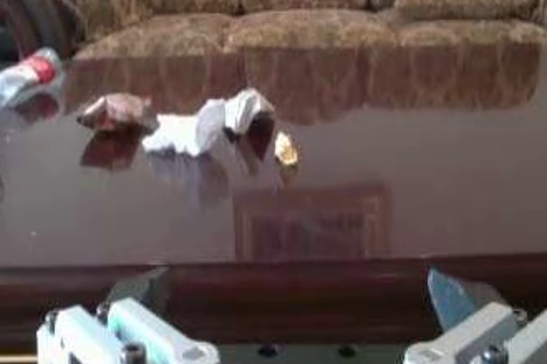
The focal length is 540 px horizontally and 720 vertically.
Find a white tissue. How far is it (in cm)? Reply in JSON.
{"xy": [189, 136], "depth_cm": 78.6}
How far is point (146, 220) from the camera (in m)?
0.631
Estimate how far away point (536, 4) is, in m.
1.869
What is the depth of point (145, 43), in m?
1.749
